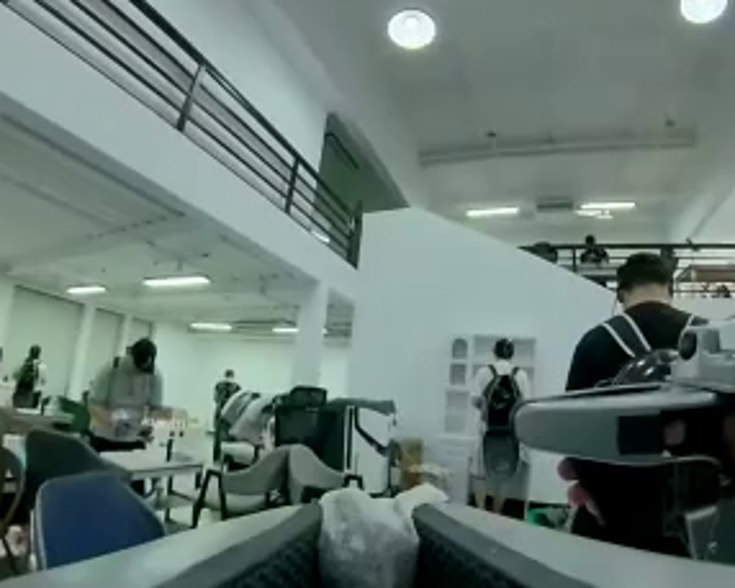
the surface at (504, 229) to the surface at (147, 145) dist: 9.7 m
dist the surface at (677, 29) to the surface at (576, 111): 2.4 m
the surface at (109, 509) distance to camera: 0.9 m
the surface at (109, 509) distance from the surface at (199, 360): 8.3 m
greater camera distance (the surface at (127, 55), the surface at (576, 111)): the surface at (576, 111)
